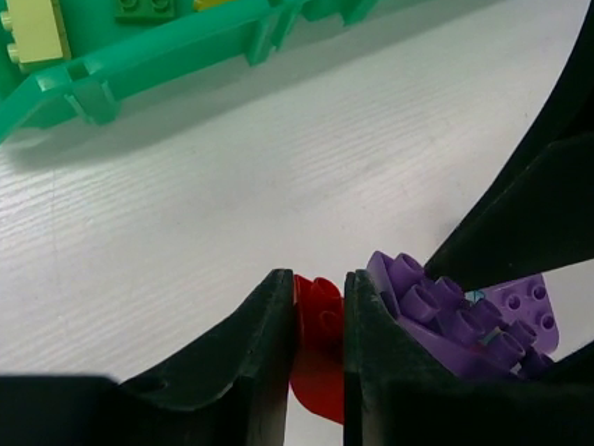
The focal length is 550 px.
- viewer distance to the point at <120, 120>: 11.8 inches
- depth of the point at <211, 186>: 12.1 inches
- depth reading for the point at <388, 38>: 13.2 inches
